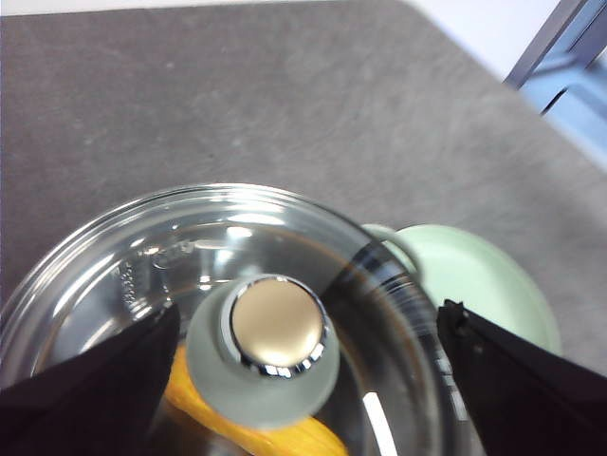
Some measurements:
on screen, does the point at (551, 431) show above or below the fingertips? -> Below.
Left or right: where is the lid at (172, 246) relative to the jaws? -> Left.
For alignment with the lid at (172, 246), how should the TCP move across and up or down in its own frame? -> 8.9 centimeters to the left and 3.7 centimeters down.
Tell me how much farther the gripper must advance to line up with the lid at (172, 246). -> 14.2 centimeters.
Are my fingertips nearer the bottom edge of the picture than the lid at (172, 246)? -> Yes.
